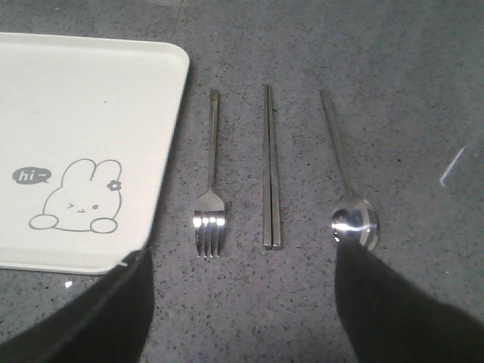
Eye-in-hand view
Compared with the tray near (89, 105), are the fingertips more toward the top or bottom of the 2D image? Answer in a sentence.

The fingertips are nearer the bottom of the 2D image than the tray near (89, 105).

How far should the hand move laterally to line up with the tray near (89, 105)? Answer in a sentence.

The left/right gap between the gripper fingers and the tray measures 152 mm left.

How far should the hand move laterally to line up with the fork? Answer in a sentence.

The left/right gap between the gripper fingers and the fork measures 28 mm left.

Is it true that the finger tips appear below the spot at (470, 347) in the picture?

No.

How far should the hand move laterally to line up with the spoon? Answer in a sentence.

The left/right gap between the gripper fingers and the spoon measures 88 mm right.

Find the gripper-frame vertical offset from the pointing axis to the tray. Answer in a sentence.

Looking through the wrist camera, the vertical separation between the gripper's forward line and the tray is 4 mm up.

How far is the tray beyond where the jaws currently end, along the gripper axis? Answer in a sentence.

The approach-axis offset between the TCP and the tray is 269 mm.

